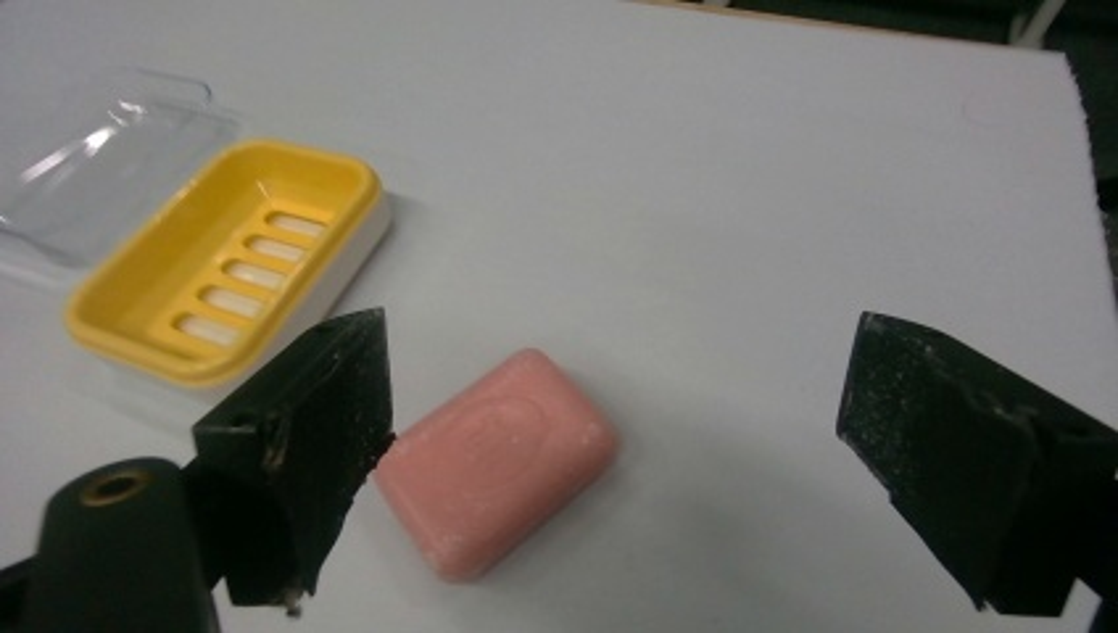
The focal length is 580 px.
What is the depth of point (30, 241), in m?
0.314
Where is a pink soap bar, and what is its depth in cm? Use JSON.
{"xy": [499, 457], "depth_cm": 19.5}
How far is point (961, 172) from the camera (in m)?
0.301
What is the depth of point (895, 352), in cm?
8.0
